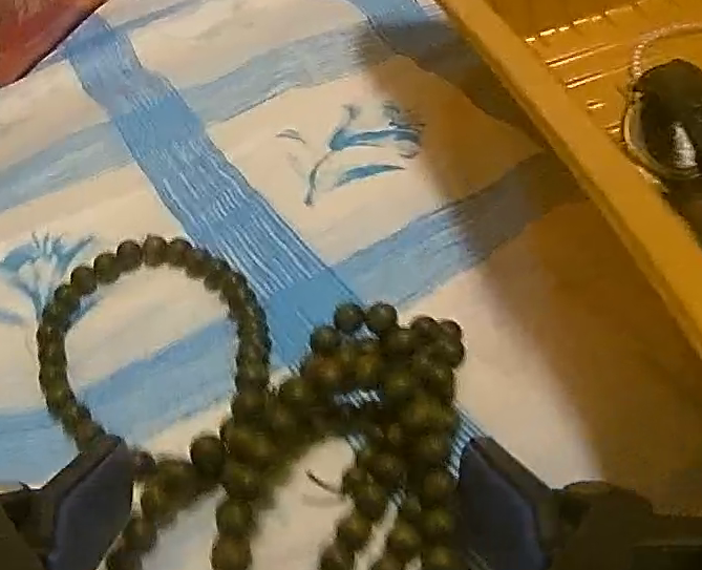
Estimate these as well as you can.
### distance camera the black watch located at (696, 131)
Around 196 mm.

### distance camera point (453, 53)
Around 301 mm.

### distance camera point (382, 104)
Around 279 mm.

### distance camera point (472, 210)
Around 236 mm.

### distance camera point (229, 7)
Around 348 mm.

